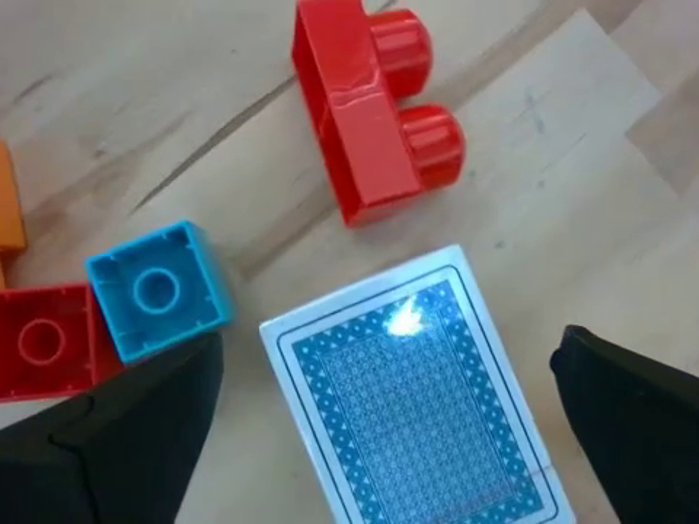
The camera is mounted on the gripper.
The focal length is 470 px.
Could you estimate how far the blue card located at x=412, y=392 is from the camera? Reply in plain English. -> From the lens, the blue card located at x=412, y=392 is about 0.139 meters away.
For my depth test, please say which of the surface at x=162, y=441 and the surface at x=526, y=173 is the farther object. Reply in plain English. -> Out of the surface at x=162, y=441 and the surface at x=526, y=173, the one further from the camera is the surface at x=526, y=173.
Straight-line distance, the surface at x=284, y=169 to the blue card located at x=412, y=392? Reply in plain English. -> In the real scene, the surface at x=284, y=169 and the blue card located at x=412, y=392 are separated by 0.084 meters, point to point.
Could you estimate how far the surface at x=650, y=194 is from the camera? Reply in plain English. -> Relative to the camera, the surface at x=650, y=194 sits at a depth of 0.166 meters.
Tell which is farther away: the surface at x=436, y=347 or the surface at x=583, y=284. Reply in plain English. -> Of the surface at x=436, y=347 and the surface at x=583, y=284, the camera is farther from the surface at x=583, y=284.
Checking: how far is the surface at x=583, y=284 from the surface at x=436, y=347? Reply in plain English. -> The 3D distance between the surface at x=583, y=284 and the surface at x=436, y=347 comes to 0.062 meters.
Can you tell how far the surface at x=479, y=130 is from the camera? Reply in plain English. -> The estimated depth of the surface at x=479, y=130 from the camera is 0.165 meters.
